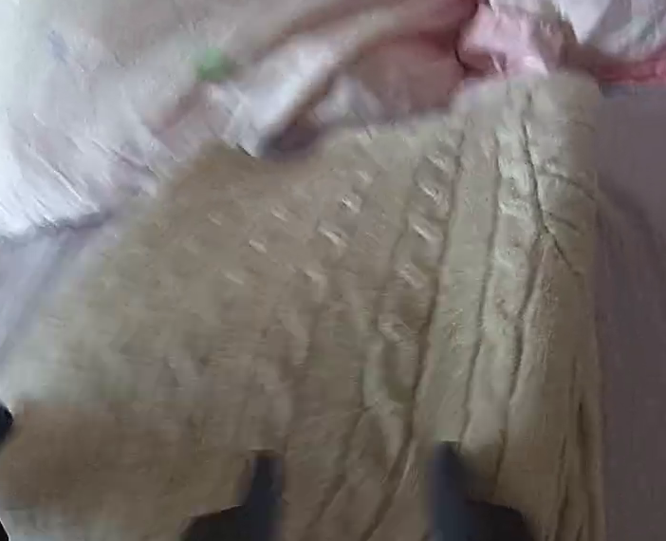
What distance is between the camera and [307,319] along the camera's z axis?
0.160 m

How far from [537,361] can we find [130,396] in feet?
0.384

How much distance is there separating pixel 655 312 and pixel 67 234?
427 mm

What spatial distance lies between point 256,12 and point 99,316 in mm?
201

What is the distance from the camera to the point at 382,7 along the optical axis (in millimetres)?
302

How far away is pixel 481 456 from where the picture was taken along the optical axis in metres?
0.112

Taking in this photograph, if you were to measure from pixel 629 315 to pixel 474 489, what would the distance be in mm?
115

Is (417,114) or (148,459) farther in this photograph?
(417,114)

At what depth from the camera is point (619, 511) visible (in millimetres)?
138

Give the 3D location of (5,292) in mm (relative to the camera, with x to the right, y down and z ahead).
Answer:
(-270, 14, 428)

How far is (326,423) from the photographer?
0.462 ft

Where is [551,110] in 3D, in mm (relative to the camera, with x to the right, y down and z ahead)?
(70, -53, 177)

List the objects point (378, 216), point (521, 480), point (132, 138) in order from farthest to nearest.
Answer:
1. point (132, 138)
2. point (378, 216)
3. point (521, 480)

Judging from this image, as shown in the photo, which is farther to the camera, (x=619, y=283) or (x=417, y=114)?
(x=417, y=114)

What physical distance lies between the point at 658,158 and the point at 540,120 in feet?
0.327

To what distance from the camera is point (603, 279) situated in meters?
0.199

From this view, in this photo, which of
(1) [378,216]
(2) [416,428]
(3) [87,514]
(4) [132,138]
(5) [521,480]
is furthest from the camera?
(4) [132,138]

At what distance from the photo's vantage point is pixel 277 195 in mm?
230

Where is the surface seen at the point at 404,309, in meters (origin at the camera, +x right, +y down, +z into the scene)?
(0.018, 0.010, 0.150)

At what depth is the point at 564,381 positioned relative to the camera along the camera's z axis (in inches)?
4.68

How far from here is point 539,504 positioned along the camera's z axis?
4.05 inches

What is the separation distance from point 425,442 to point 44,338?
153mm
